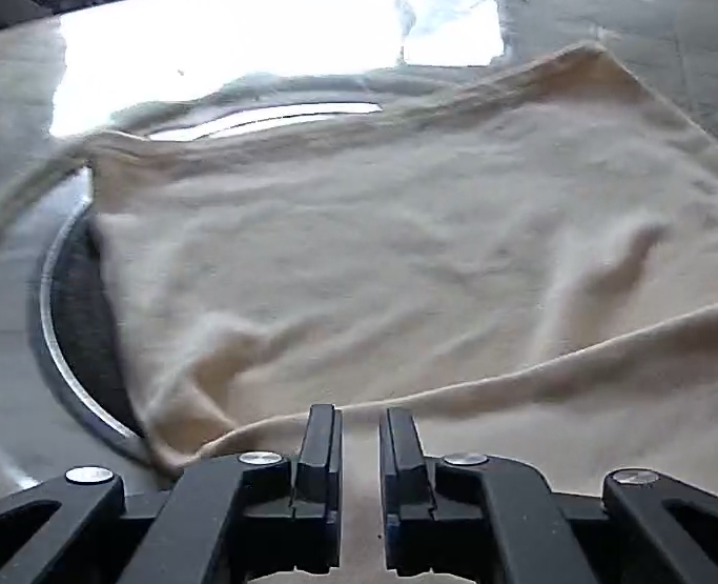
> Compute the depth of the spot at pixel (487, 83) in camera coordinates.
about 403 mm
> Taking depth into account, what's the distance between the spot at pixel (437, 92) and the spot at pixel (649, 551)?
about 361 mm
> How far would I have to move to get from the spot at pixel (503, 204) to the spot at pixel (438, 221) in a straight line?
about 31 mm
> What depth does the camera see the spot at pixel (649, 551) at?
about 83 mm
